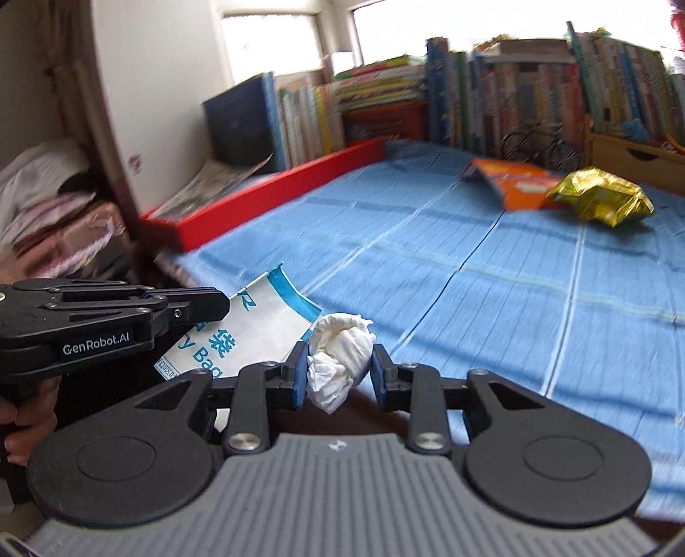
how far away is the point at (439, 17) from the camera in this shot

65.6 centimetres

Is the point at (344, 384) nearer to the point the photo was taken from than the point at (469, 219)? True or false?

True

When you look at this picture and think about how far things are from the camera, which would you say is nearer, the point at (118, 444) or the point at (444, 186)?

The point at (118, 444)

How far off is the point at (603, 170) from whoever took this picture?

43.3 centimetres

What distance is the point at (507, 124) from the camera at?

55.8 centimetres

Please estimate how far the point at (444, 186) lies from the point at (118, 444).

52.2 centimetres

